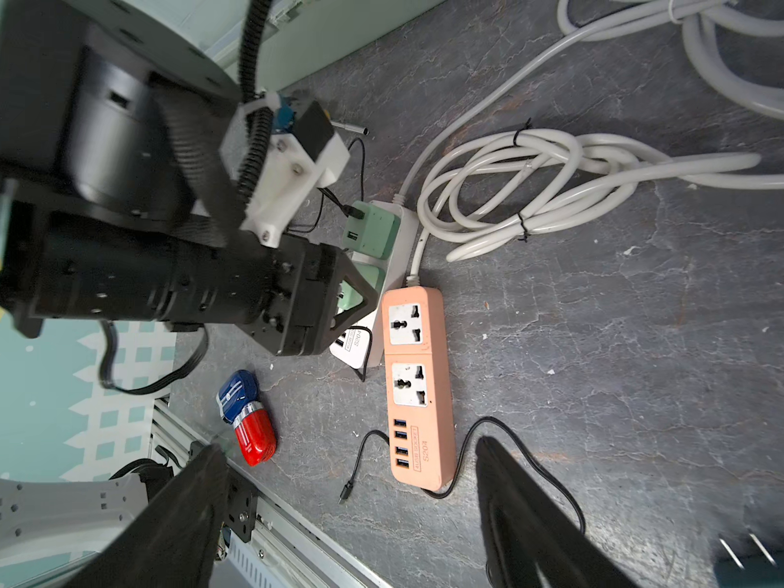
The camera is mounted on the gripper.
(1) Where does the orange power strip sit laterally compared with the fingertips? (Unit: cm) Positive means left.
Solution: -6.1
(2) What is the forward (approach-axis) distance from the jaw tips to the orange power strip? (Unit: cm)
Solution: 15.6
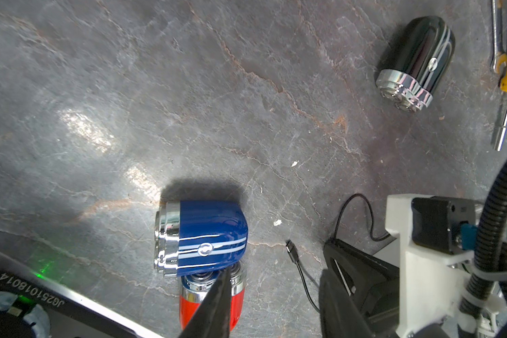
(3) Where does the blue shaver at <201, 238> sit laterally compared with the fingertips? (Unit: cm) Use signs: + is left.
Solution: 5.3
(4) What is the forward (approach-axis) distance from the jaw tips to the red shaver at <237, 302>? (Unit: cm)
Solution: 6.6
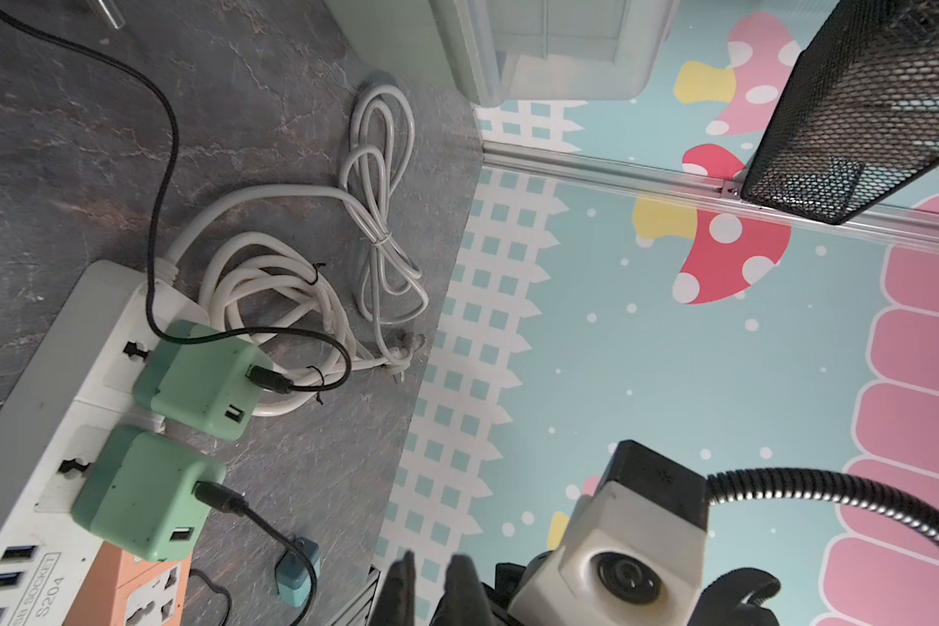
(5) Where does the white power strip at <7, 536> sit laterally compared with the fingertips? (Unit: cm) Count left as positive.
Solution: 15.5
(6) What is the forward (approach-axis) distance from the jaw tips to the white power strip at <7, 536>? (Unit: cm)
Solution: 5.4
